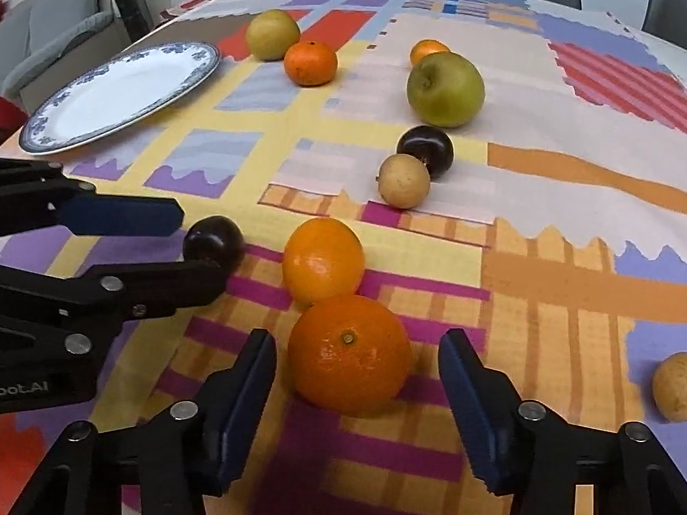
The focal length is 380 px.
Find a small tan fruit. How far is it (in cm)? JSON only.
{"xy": [404, 178], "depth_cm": 17.3}
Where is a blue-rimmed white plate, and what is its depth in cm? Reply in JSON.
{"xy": [133, 86], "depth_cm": 31.0}
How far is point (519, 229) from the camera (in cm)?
17.7
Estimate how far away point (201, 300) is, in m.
0.134
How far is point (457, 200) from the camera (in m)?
0.191
